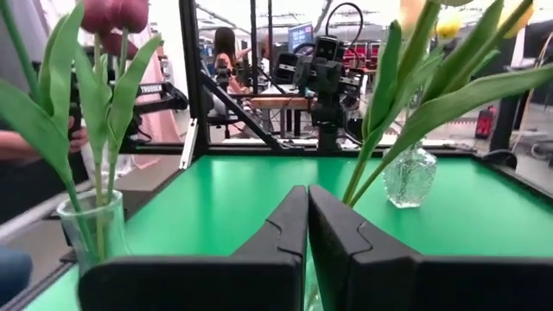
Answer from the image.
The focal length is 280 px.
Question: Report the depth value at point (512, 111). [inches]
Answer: 99.9

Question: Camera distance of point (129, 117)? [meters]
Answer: 0.255

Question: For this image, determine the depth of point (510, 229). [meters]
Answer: 0.426

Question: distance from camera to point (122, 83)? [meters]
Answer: 0.248

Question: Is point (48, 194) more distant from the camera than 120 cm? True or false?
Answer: true

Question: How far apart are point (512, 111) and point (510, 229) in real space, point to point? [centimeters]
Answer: 282.2

